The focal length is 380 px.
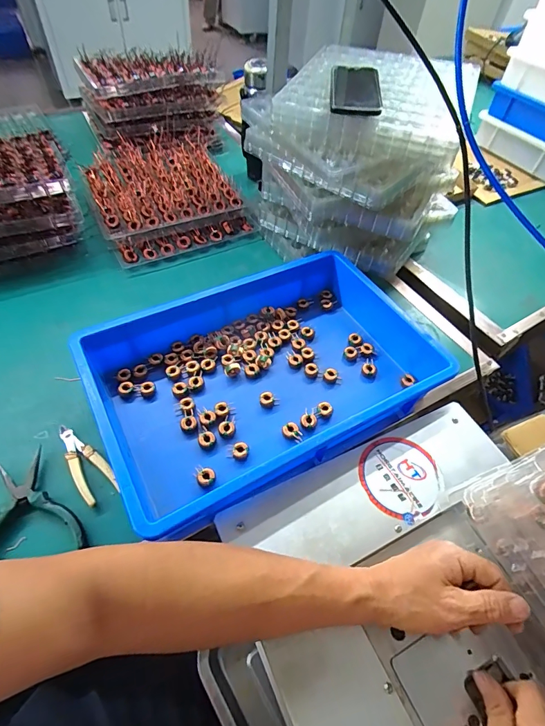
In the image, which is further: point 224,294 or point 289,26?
point 289,26

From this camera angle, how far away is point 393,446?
471 millimetres

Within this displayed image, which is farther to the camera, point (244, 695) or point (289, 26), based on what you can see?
point (289, 26)

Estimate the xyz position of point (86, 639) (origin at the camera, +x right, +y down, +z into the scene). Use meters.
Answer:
(-0.137, 0.204, 0.283)

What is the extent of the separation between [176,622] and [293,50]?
3.102 feet

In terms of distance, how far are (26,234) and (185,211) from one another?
0.27m

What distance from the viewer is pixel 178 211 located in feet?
2.41

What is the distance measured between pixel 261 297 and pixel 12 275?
43.3 centimetres

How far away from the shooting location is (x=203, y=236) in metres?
0.76

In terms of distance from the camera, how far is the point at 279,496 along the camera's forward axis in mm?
428

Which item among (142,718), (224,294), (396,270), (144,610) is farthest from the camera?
(396,270)

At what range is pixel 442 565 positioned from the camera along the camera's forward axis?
33.0 centimetres

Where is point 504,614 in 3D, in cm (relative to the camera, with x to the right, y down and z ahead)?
(19.0, 20.6, 31.4)

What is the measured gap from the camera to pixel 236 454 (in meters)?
0.48

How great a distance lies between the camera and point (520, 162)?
39.50 inches

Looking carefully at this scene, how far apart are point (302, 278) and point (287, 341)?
0.12m

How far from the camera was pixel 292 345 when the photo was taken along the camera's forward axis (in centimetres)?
59.4

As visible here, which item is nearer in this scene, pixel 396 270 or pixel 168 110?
pixel 396 270

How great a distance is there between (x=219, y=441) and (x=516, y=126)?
3.663 feet

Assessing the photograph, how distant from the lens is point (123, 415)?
520mm

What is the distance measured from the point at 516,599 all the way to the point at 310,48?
1.02 m

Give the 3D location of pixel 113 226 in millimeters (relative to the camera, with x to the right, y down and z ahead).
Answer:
(-292, -252, 708)

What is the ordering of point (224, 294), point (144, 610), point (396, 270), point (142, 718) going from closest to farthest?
point (144, 610) < point (142, 718) < point (224, 294) < point (396, 270)
